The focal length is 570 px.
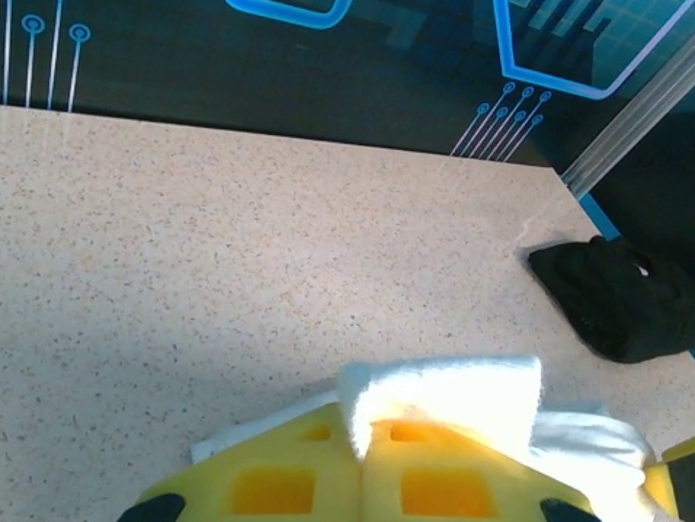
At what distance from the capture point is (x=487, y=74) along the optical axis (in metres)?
0.706

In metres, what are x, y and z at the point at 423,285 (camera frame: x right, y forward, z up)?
(0.082, 0.610, -0.026)

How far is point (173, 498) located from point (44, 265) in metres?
0.429

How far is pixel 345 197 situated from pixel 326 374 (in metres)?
0.235

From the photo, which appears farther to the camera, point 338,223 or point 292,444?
point 338,223

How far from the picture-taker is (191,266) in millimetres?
495

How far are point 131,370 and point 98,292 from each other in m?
0.070

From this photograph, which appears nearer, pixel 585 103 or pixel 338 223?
pixel 338 223

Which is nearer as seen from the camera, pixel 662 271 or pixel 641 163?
pixel 662 271

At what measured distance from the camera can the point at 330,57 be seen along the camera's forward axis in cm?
60.4

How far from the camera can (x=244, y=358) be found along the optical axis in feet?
1.518

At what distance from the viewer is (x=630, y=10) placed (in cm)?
69.4

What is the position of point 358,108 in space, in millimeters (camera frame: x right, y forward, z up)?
(13, 679, 186)

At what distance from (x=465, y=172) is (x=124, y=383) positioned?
554mm

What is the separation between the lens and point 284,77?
0.605 metres

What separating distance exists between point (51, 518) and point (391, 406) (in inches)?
13.51

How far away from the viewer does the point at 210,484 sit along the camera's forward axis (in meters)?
0.068

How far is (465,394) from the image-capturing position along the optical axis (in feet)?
0.257

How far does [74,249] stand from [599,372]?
0.557 meters

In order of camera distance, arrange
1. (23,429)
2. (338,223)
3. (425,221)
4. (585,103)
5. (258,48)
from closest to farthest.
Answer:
(23,429)
(258,48)
(338,223)
(425,221)
(585,103)

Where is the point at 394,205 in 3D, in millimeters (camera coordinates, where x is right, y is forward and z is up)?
(57, 676, 67)

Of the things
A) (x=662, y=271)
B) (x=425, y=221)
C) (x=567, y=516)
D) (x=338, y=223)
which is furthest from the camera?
(x=662, y=271)

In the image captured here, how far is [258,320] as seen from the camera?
490mm
